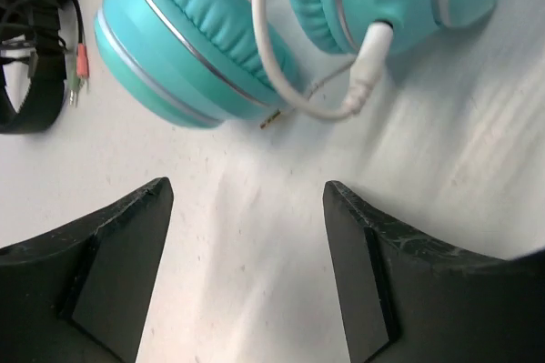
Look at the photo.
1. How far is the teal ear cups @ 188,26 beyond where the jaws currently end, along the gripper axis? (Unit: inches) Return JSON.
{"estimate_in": 1.0}
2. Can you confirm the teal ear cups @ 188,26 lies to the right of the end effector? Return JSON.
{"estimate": false}
